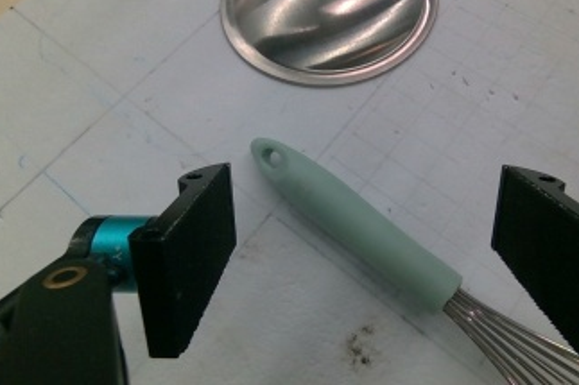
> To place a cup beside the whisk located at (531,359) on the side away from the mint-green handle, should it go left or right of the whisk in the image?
right
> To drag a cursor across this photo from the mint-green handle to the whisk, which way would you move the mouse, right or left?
right
